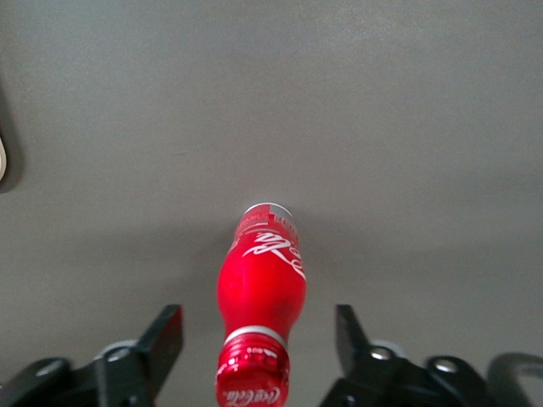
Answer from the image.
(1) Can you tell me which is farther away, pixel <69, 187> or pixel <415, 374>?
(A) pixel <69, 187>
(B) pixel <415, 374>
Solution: A
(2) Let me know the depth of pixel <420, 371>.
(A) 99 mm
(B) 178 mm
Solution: A
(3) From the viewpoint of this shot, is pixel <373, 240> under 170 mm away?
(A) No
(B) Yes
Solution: A
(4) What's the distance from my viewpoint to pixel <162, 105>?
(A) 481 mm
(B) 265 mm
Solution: B
